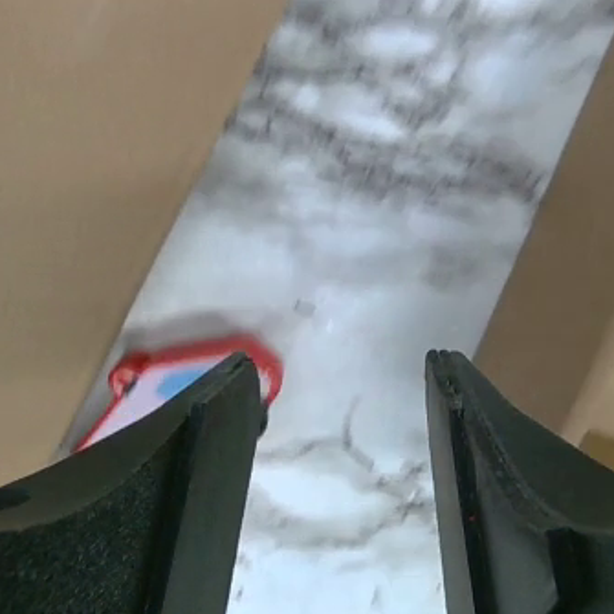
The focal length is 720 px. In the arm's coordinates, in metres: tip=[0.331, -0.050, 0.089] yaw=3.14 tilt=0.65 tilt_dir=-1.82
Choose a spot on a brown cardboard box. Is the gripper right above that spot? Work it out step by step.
Brown cardboard box: pixel (30, 11)
Where the gripper would land: (308, 280)
Gap right in the image ≈ -0.061 m
Gap up in the image ≈ 0.073 m
Image right, in the arm's axes = (cos(yaw), sin(yaw)) = (cos(3.14), sin(3.14)) = (-1.000, 0.002)
Image up, in the arm's axes = (-sin(yaw), cos(yaw)) = (-0.002, -1.000)
Move = gap right × image right + gap up × image up = -0.061 × (-1.000, 0.002) + 0.073 × (-0.002, -1.000) = (0.061, -0.073) m
Target = tip + move = (0.331, -0.050) + (0.061, -0.073) = (0.392, -0.123) m
Length of the move = √(0.061² + (-0.073)²) = 0.095 m
Lined up (within 0.02 m)? 0.095 ≥ 0.02, so no
